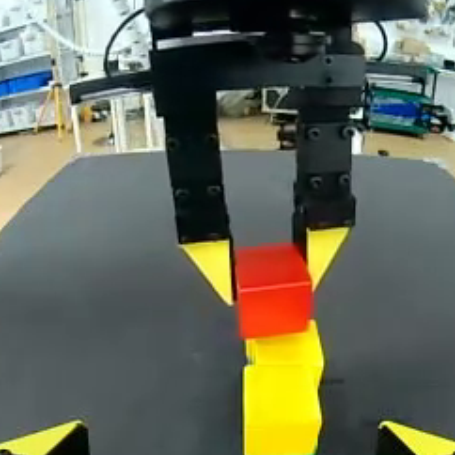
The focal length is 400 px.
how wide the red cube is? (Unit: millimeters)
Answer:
31
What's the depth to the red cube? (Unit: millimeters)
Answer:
168
